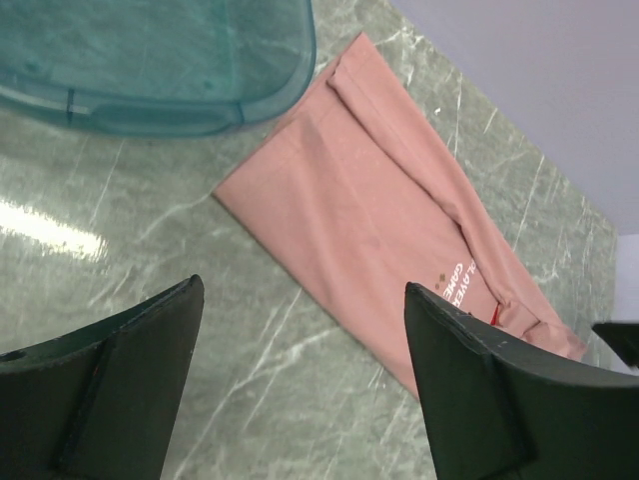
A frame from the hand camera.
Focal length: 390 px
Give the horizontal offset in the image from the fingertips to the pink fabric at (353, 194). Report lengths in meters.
Right: 0.041 m
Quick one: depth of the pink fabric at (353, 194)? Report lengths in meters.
Roughly 0.421 m
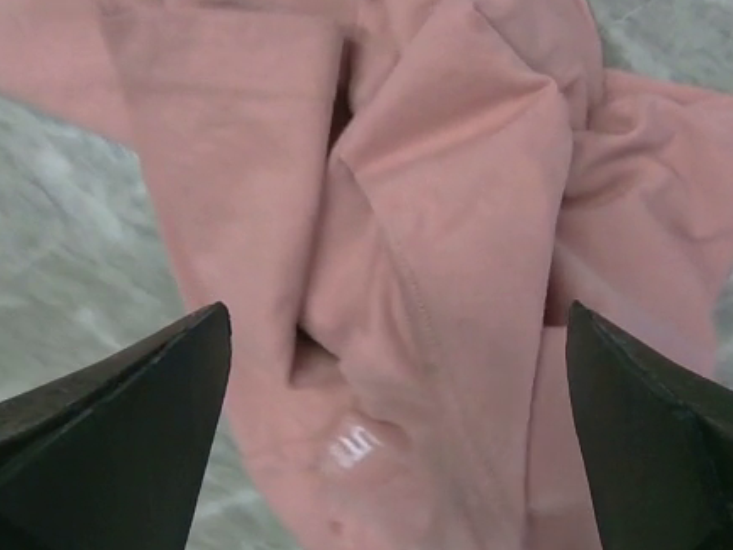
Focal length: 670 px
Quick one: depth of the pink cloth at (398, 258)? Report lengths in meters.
Roughly 0.205 m
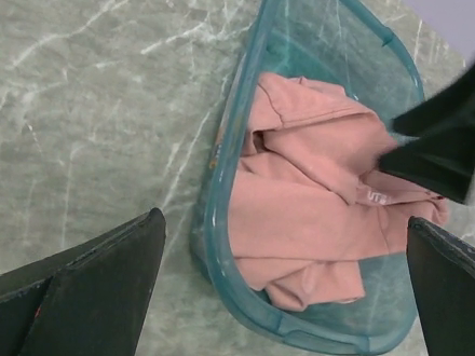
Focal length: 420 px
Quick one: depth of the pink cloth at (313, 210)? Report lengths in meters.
Roughly 0.384 m
